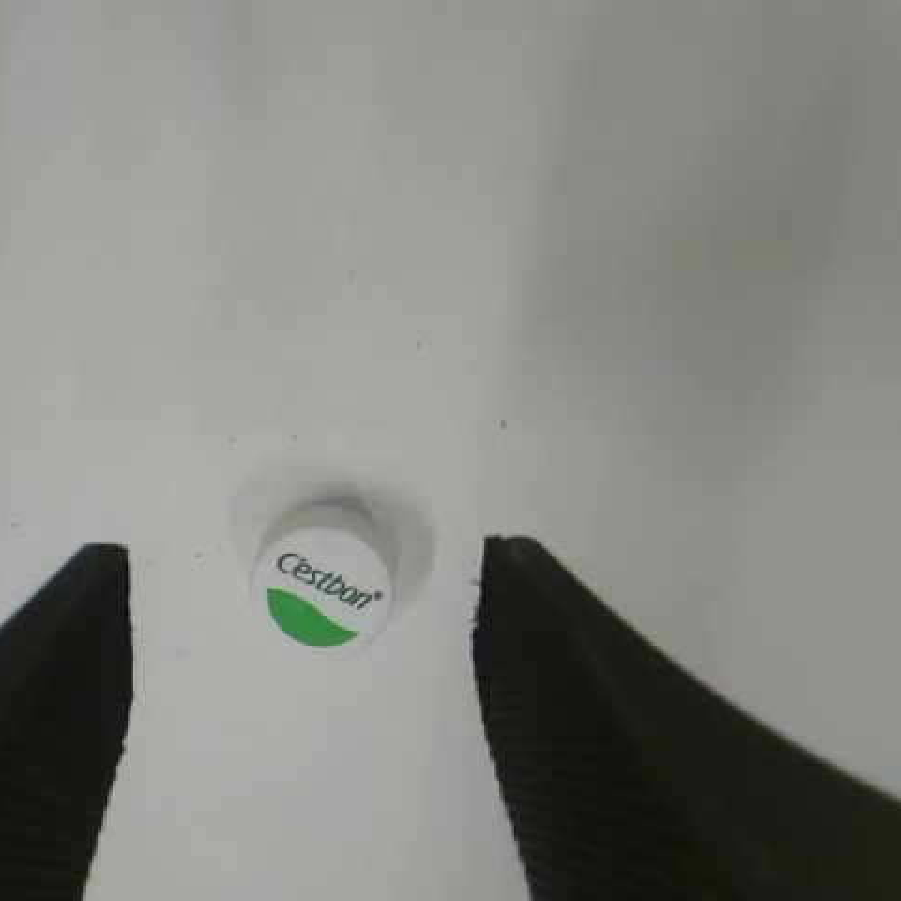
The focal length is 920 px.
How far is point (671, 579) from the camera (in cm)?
19.4
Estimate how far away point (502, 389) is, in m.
0.188
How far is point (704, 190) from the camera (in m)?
0.177
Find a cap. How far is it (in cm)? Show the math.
Position in the image: (323, 594)
Endpoints: (254, 573), (395, 573)
Span in pixels = 395 - 254 = 141 px
Real span ≈ 2.4 cm
Depth = focal length * real span / span in pixels = 920 * 2.4 / 141 = 15.7 cm
